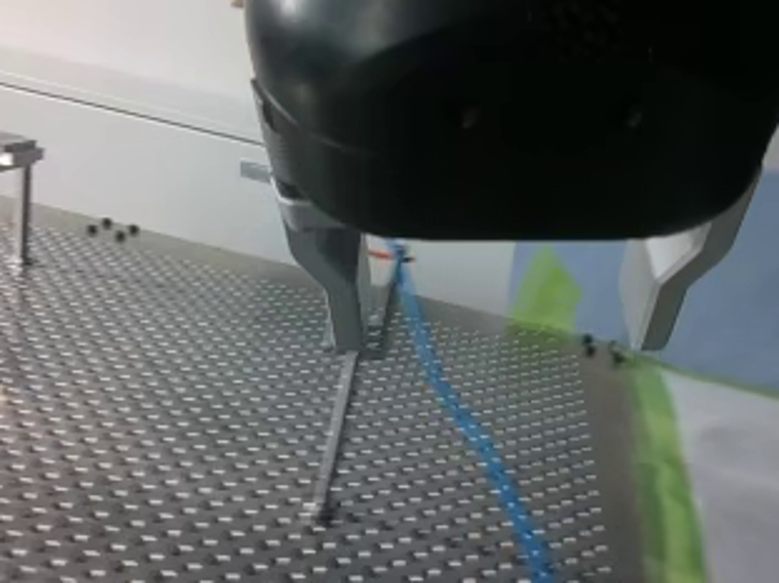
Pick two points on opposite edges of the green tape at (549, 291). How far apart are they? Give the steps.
Physical span ≈ 6.7 cm
Edges: (522, 280), (578, 302)
Span in pixels = √((578 − 522)² + (302 − 280)²) = 60 px
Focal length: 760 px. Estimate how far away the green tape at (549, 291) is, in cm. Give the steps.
Distance = focal length × physical span / span in pixels = 760 × 6.7 / 60 = 84.9 cm
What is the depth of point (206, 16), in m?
1.442
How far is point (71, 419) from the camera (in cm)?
48.0
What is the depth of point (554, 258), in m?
0.818
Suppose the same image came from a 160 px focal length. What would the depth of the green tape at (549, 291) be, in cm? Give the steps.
Distance = focal length × physical span / span in pixels = 160 × 6.7 / 60 = 17.9 cm
